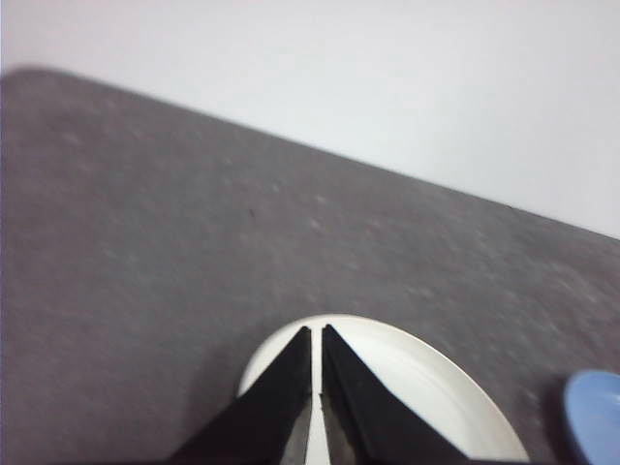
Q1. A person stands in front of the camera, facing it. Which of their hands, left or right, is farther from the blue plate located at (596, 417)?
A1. Right

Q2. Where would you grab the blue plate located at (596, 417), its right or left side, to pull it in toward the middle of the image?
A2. Left

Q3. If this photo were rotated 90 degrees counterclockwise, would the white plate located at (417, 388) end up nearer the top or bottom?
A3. Top

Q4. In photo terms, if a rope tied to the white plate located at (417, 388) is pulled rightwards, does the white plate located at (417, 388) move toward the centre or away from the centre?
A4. Away from the centre

